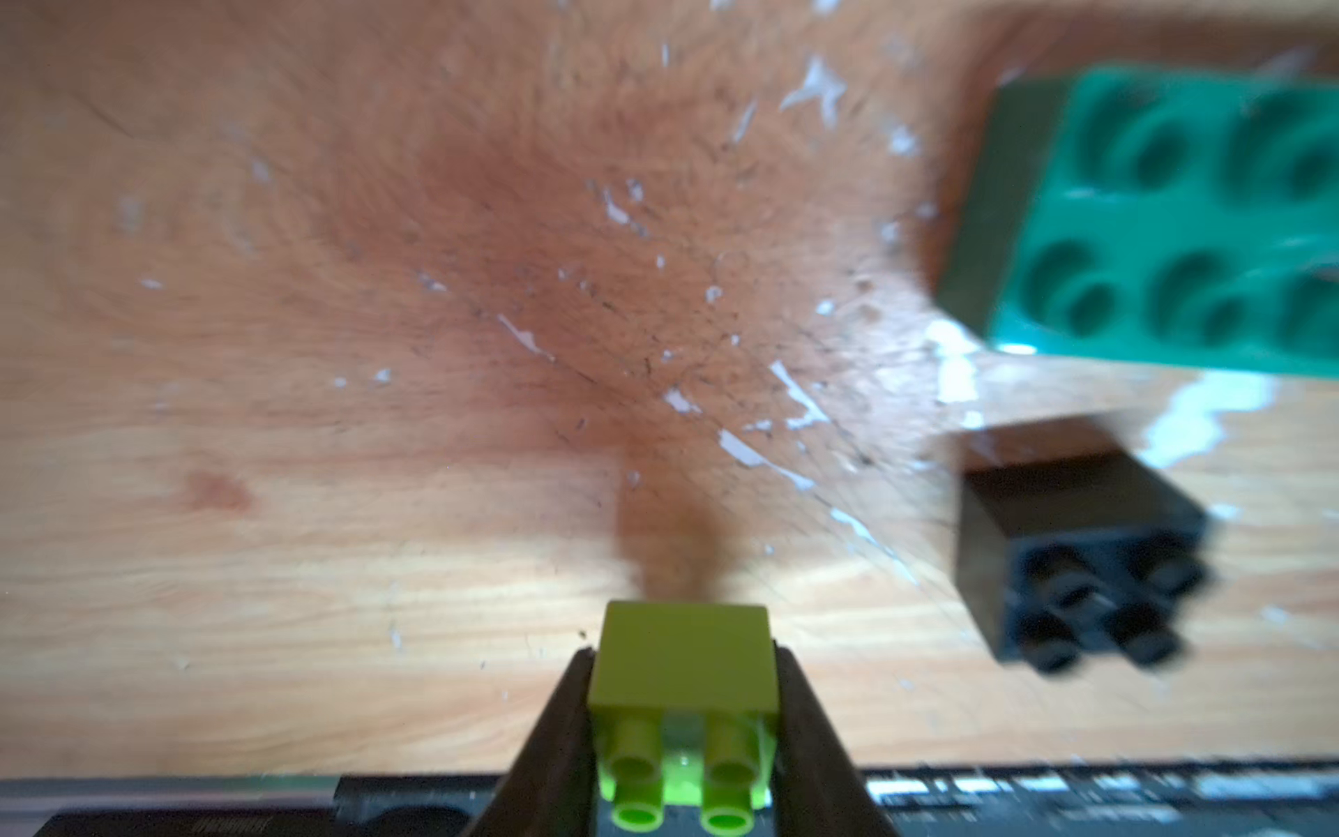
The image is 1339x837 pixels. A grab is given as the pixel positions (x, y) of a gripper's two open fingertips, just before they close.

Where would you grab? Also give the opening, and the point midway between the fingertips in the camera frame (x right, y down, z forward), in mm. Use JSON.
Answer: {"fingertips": [[857, 630], [1308, 415]], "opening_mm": 87, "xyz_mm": [75, 25, 95]}

